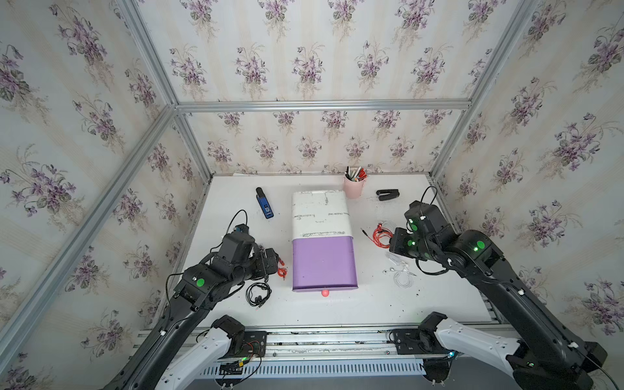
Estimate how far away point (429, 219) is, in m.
0.480
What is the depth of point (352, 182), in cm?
105.5
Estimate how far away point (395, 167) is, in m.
1.256
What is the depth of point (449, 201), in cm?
117.2
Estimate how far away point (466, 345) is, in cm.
55.7
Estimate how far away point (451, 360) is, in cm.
71.6
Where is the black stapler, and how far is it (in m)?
(391, 193), 1.130 m
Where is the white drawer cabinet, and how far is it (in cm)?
(313, 213), 79.7 cm
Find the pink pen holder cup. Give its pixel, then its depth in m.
(355, 179), 1.043 m
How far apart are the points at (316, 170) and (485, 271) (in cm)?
92.3
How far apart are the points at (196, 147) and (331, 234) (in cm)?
78.0
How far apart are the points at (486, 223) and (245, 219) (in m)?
0.914
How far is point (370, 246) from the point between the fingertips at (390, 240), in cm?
6.2
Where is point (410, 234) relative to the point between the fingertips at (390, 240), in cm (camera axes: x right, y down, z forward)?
1.4, -3.4, -10.8
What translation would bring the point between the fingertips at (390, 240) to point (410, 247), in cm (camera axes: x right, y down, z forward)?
0.5, -0.7, -13.0
